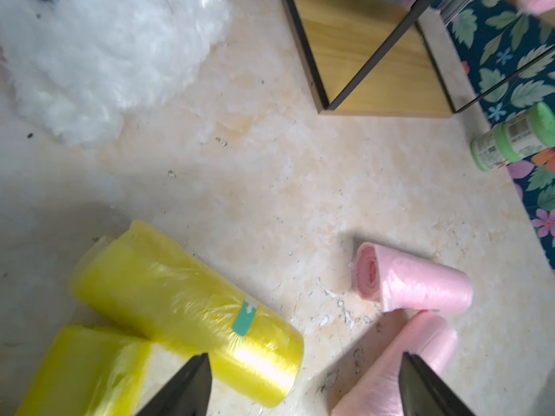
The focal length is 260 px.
<question>the pink roll seen at (x=397, y=279) how wide
Roughly is fine. Don't use digits.</question>
<answer>Five centimetres</answer>
<question>How much distance separates the camera from the small green jar? Roughly is fine. Don't use digits.</question>
<answer>Forty-two centimetres</answer>
<question>I'm wondering how far the teal sticker seen at (x=245, y=317) is from the pink roll seen at (x=397, y=279). Roughly is fine. Don't use digits.</question>
<answer>Fourteen centimetres</answer>
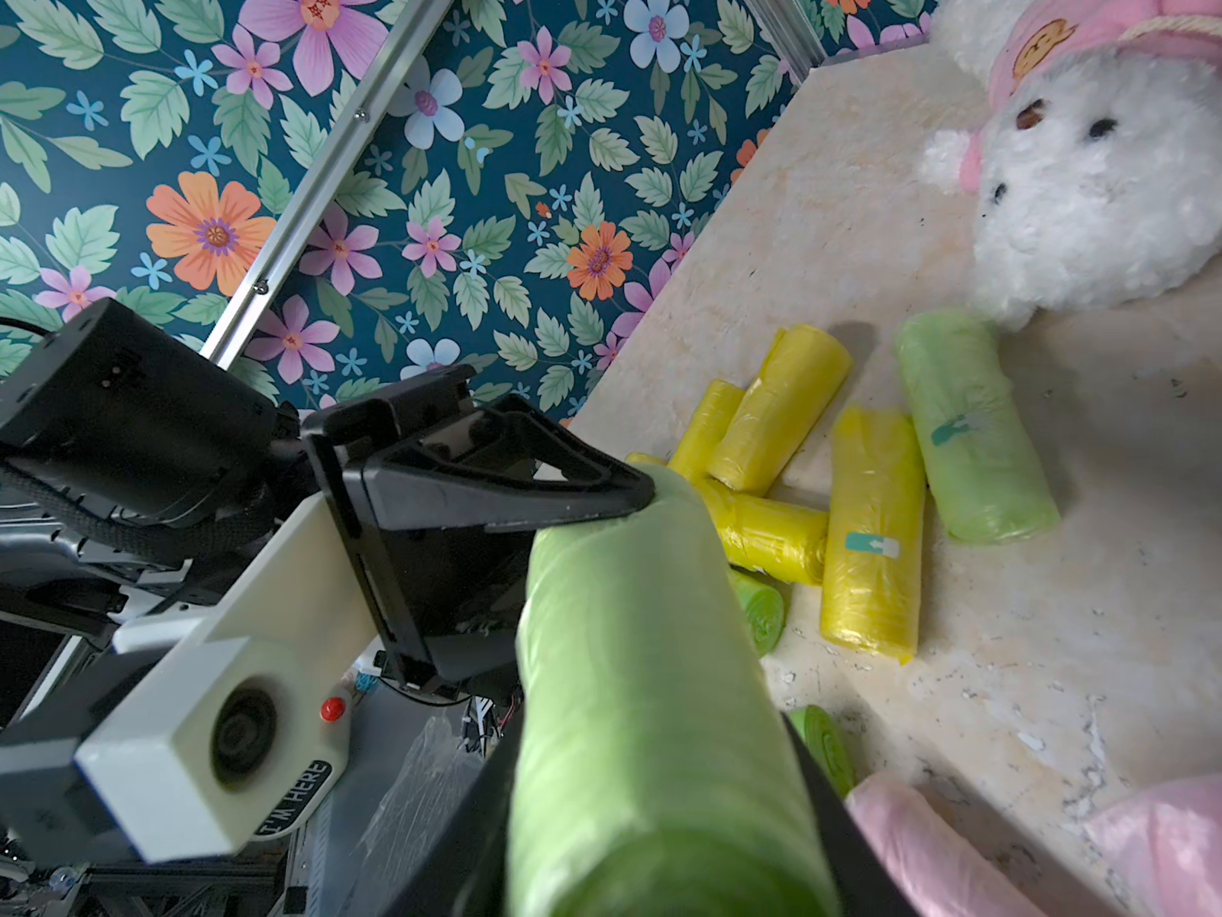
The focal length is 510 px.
<question>How much distance separates the camera from the green roll seen at (x=987, y=479)? Roughly is fine. Don't use digits.</question>
<answer>Twenty-six centimetres</answer>
